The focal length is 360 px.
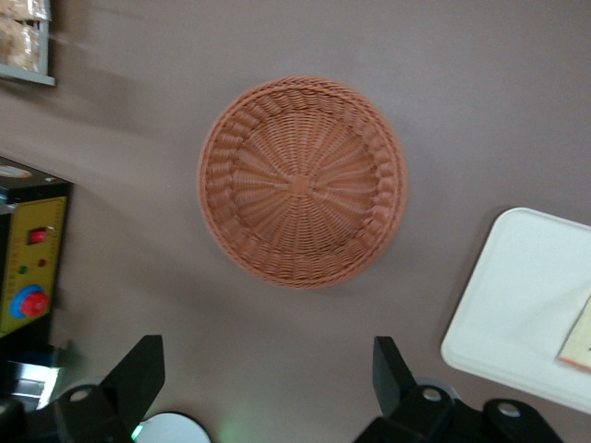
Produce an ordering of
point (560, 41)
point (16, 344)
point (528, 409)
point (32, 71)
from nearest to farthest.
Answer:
point (528, 409)
point (560, 41)
point (32, 71)
point (16, 344)

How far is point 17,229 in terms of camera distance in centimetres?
52.4

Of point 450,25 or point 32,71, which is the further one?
point 32,71

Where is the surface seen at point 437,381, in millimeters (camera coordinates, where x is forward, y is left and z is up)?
(578, -226, -252)

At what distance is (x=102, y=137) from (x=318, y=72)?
36.7 cm

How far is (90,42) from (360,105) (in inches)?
17.27

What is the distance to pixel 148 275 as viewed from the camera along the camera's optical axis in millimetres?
626

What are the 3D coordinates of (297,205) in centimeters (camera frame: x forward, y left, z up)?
(54.2, 0.0, 3.2)

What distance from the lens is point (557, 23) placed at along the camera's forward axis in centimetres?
45.4

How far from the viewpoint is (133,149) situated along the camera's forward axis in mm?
583

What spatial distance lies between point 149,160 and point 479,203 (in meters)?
0.514

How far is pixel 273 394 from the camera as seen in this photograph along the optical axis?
0.634 m

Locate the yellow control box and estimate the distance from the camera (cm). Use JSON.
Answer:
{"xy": [32, 268], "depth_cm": 58.0}

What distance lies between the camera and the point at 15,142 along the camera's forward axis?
0.615 metres

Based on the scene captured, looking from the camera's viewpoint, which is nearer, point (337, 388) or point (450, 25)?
point (450, 25)

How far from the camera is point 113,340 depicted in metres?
0.666

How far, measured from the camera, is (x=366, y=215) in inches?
20.70

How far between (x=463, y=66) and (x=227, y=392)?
2.127 feet
